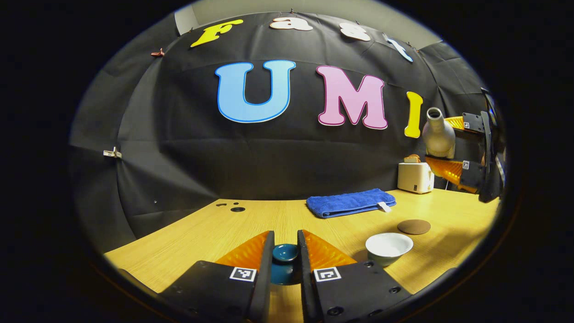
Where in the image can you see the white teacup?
(388, 247)

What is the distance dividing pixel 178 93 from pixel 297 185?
738mm

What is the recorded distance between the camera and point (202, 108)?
19.75 inches

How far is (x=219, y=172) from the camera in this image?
1.925 ft

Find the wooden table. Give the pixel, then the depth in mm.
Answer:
(185,244), 214 mm

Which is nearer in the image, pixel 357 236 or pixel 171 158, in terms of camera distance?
pixel 357 236

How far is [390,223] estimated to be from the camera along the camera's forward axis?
304 millimetres

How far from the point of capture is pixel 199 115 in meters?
0.508

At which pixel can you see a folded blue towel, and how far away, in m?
(350,202), 0.494 m

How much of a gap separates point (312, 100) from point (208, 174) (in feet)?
1.865

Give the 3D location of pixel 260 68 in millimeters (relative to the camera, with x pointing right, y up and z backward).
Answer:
(-108, 441, -494)

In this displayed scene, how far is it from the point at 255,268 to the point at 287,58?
28.66 inches

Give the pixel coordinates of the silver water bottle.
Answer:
[437, 133]

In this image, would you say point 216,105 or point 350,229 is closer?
point 350,229

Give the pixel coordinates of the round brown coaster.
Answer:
[414,226]

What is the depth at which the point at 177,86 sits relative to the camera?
0.454 metres

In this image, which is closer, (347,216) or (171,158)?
(347,216)

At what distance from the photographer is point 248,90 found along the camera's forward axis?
1.668 ft

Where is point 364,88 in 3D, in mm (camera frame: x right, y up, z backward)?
(364, 389, -539)

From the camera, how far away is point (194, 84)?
1.531 ft

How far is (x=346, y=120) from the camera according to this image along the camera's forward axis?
0.577m

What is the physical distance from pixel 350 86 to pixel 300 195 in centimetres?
61.1

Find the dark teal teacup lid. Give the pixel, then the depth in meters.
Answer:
(285, 260), 0.096 meters
